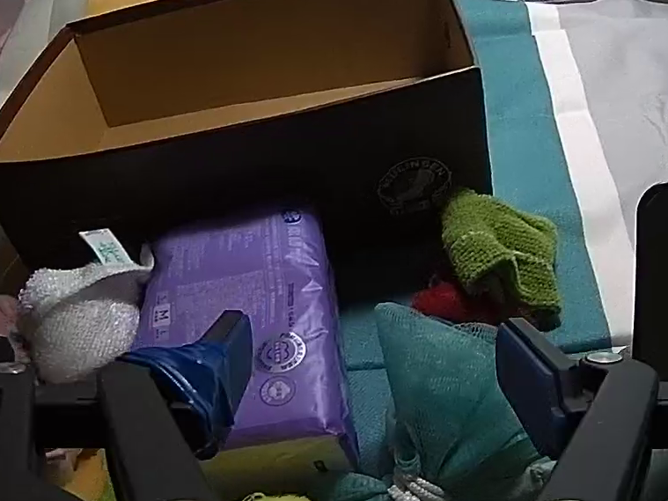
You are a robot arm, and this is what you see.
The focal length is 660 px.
[INFO] object width the green cloth at x=492, y=242: 6.5 cm
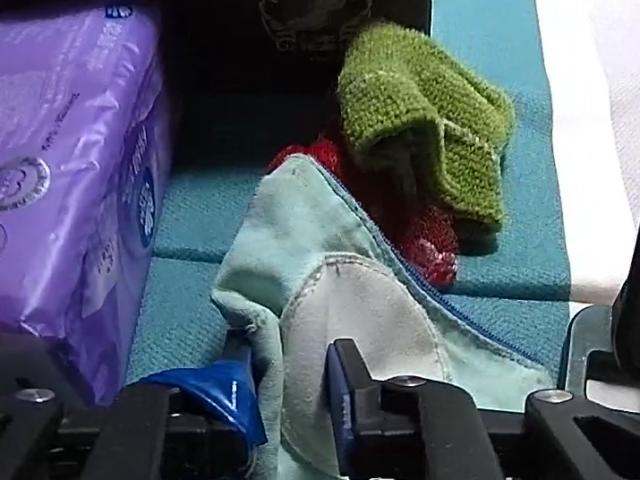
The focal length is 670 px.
[INFO] object width the green knitted cloth at x=420, y=118: 6.2 cm
